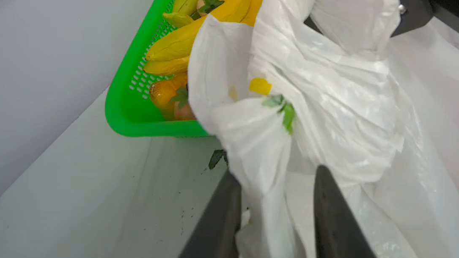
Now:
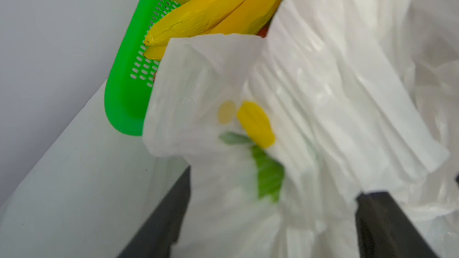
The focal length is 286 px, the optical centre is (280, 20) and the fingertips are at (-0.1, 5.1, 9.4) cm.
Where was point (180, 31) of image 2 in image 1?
[177, 49]
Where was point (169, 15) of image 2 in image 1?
[168, 36]
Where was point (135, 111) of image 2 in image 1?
[132, 117]
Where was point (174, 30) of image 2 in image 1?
[172, 48]
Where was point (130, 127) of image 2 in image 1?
[129, 130]
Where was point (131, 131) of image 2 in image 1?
[130, 133]
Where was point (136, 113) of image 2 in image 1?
[133, 119]
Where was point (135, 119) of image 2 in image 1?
[133, 123]
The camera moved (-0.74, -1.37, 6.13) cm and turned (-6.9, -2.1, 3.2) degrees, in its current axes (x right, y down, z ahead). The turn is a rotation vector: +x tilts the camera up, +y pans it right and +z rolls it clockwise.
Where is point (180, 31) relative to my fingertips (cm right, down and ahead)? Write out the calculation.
In image 1: (177, 49)
Lens distortion: small, but non-square pixels can throw off triangulation
Depth by eye ≈ 31.3 cm
Right of the camera = (x - centre x) × depth / focal length = (180 - 280) × 31.3 / 286 = -10.9 cm
Down from the camera = (y - centre y) × depth / focal length = (31 - 20) × 31.3 / 286 = 1.2 cm
From the fingertips = (right, down, depth) - fingertips = (-10.9, 1.2, 31.3) - (-0.1, 5.1, 9.4) = (-10.8, -3.9, 21.9) cm
Is that point where the fingertips would close? no
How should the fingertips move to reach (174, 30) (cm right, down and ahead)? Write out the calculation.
In image 1: (172, 48)
Lens distortion: small, but non-square pixels can throw off triangulation
Depth by eye ≈ 31.1 cm
Right of the camera = (x - centre x) × depth / focal length = (174 - 280) × 31.1 / 286 = -11.5 cm
Down from the camera = (y - centre y) × depth / focal length = (30 - 20) × 31.1 / 286 = 1.1 cm
From the fingertips = (right, down, depth) - fingertips = (-11.5, 1.1, 31.1) - (-0.1, 5.1, 9.4) = (-11.4, -4.0, 21.7) cm
Is that point where the fingertips would close? no
